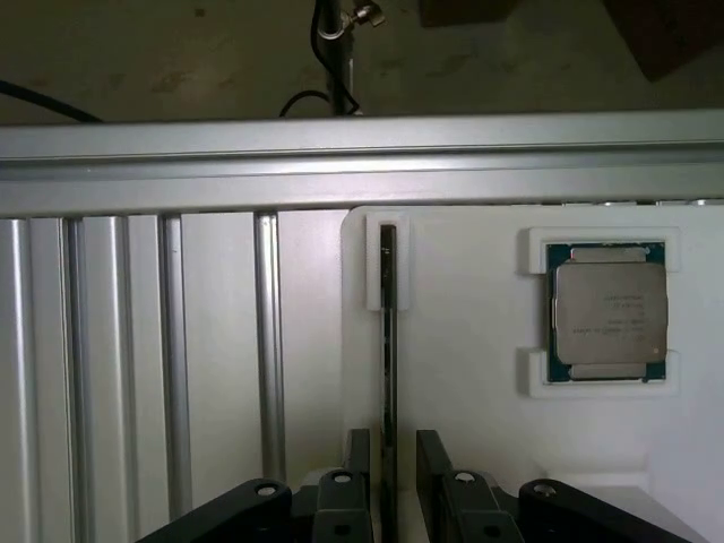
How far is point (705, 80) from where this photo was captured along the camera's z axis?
1060mm

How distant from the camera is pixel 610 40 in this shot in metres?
1.061

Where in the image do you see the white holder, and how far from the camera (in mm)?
(487, 454), 176 mm

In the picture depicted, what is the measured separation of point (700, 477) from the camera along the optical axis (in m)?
0.177

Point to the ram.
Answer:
(389,327)

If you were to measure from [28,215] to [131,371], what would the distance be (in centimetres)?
7.7

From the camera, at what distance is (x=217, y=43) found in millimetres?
1041

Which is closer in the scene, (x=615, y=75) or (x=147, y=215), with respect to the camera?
(x=147, y=215)

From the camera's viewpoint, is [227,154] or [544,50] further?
[544,50]

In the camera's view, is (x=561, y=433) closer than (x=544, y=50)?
Yes

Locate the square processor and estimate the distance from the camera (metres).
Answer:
[608,315], 0.164 metres

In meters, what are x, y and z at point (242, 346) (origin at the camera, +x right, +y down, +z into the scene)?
(-0.049, 0.029, 0.185)

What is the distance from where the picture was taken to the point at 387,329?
6.36 inches

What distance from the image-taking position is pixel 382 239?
0.501 feet

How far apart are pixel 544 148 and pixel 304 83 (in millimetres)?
961

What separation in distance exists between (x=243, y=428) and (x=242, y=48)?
1.071 meters

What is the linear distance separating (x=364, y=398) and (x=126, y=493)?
10.8 cm

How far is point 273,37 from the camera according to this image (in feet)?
3.414

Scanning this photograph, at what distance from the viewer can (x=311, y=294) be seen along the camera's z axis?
0.603 feet

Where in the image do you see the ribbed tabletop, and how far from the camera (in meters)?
(137, 363), 0.184 meters

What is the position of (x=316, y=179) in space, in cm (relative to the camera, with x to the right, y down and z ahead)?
(-1.8, -4.0, 18.3)
